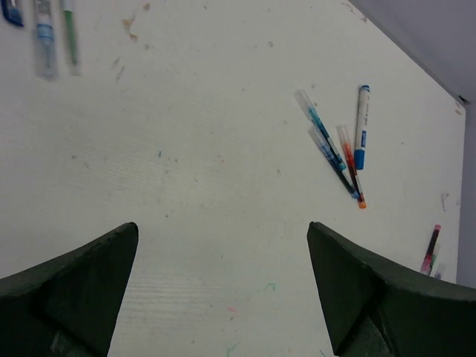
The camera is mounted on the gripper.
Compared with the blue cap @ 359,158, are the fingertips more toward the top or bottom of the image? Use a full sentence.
The fingertips are nearer the bottom of the image than the blue cap @ 359,158.
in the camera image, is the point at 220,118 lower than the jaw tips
No.
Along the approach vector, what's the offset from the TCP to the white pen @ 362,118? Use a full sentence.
Along the tool axis, the white pen @ 362,118 sits beyond the tool tip by 31.3 cm.
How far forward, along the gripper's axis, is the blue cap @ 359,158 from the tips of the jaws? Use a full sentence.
Projected onto the approach axis, the distance from the fingertips to the blue cap @ 359,158 comes to 25.5 cm.
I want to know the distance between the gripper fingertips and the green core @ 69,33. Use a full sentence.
From the fingertips, the distance to the green core @ 69,33 comes to 23.9 cm.
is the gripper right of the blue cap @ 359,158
no
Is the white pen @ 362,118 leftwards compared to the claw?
no
